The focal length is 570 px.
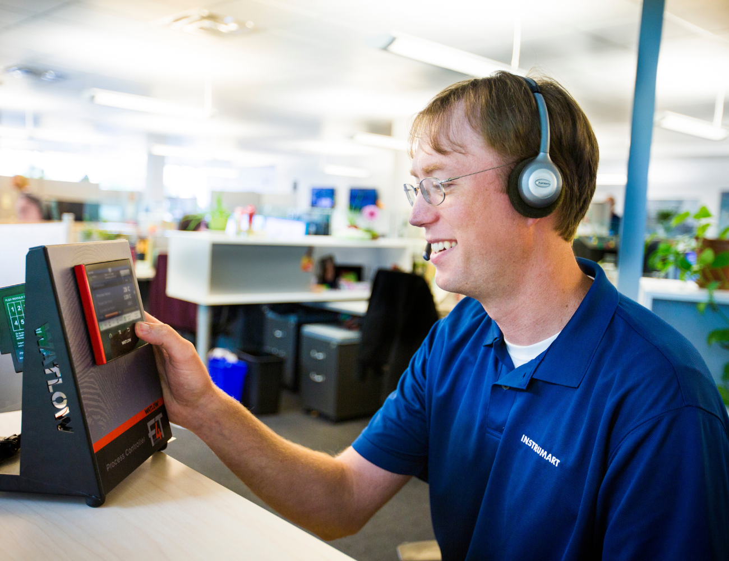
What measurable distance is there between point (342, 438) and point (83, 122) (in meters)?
8.65

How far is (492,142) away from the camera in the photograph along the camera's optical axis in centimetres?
87

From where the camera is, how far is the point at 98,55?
5574 mm

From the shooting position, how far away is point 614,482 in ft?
2.22

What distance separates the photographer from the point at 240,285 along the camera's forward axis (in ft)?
12.6

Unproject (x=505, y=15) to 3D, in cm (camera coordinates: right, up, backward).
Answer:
(95, 179, -386)

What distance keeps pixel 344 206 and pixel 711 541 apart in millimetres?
11730

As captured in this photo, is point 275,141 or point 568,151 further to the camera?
point 275,141

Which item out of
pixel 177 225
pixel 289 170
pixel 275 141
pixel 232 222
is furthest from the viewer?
pixel 289 170

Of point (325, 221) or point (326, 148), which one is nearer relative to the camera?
point (325, 221)

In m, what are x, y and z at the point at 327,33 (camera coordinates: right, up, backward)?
(-0.29, 1.93, -4.47)

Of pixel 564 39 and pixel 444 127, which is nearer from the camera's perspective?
pixel 444 127

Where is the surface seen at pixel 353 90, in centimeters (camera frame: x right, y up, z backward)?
(-12, 211, -636)

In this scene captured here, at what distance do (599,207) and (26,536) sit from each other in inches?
442

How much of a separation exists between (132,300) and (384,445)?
51 centimetres

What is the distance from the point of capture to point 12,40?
5180 mm

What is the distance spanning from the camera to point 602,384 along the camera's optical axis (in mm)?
735

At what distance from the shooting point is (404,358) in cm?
303

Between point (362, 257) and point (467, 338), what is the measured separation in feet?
12.3

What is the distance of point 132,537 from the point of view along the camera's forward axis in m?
0.57

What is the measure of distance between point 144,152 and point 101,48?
6150mm

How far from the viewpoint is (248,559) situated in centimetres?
55

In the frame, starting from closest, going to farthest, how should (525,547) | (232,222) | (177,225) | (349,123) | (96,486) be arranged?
(96,486) < (525,547) < (232,222) < (177,225) < (349,123)
